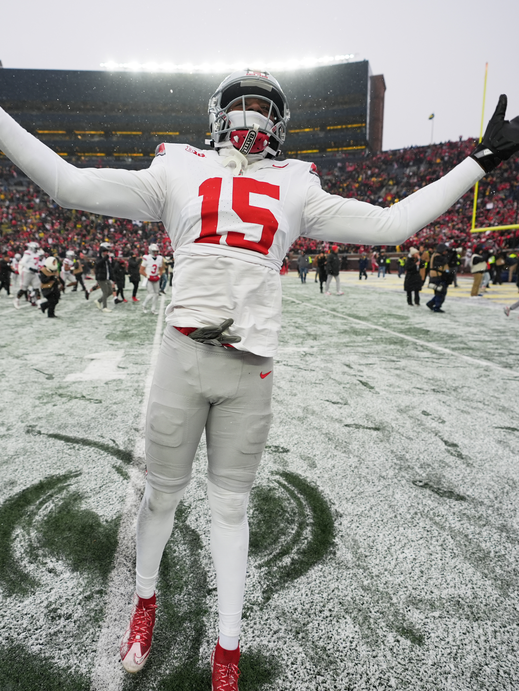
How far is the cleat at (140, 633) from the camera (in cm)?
182.7
